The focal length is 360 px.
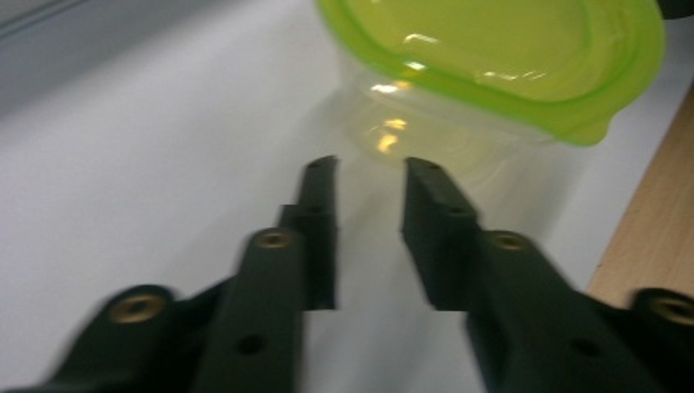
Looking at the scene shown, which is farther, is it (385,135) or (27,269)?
(385,135)

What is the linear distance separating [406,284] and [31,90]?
168mm

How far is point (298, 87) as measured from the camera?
0.161m

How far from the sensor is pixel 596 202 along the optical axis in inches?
6.03

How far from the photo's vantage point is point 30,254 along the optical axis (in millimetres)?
116

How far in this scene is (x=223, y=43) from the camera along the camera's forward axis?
167mm

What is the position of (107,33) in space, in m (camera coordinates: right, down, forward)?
(-0.110, -0.075, 0.162)

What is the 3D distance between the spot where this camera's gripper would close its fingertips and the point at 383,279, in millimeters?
32

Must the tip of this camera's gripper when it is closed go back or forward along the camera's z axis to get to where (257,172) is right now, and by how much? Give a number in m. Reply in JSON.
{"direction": "forward", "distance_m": 0.028}

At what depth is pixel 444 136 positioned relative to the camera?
0.158m

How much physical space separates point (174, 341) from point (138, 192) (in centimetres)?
8.8

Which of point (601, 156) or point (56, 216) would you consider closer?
point (56, 216)

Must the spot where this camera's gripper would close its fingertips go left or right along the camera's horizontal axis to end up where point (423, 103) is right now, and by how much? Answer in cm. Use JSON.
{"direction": "right", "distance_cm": 2.4}

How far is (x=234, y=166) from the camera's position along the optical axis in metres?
0.140

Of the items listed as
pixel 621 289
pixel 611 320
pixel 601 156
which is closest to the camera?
pixel 611 320

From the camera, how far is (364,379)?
4.41 inches

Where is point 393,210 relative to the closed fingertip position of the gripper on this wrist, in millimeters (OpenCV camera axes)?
(8, 3, 28)

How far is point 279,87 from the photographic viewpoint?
0.523 feet

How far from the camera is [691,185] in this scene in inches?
6.79

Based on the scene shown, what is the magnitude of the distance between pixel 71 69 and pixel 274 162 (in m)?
0.098

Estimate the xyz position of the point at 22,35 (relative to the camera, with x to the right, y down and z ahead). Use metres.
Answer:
(-0.142, -0.071, 0.155)

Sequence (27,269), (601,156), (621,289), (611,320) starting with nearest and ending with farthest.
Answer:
(611,320) < (27,269) < (621,289) < (601,156)

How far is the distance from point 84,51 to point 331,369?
16.8 centimetres

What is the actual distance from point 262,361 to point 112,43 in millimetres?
172

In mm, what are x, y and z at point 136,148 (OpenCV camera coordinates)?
(-82, -19, 138)

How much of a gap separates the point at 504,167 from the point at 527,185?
0.012 meters
